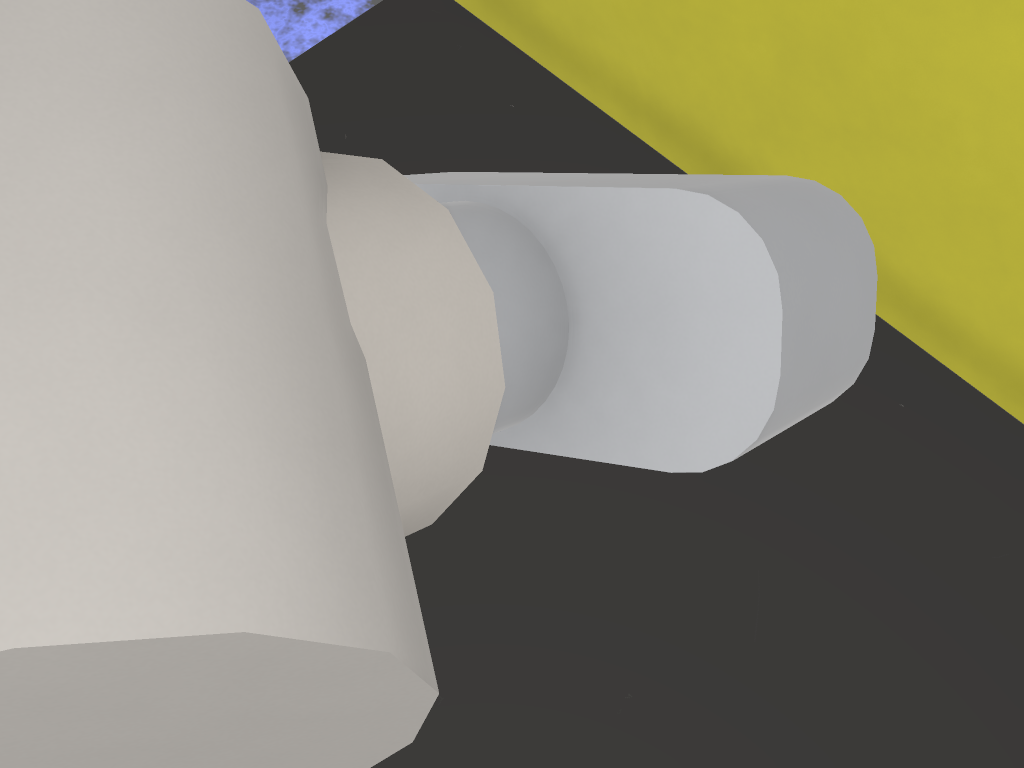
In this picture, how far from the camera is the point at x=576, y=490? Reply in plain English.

30.8 inches from the camera.

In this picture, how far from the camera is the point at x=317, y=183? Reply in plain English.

7.8 inches from the camera.

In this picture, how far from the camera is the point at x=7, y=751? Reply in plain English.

5.6 inches from the camera.

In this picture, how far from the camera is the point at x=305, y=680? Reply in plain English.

5.7 inches from the camera.

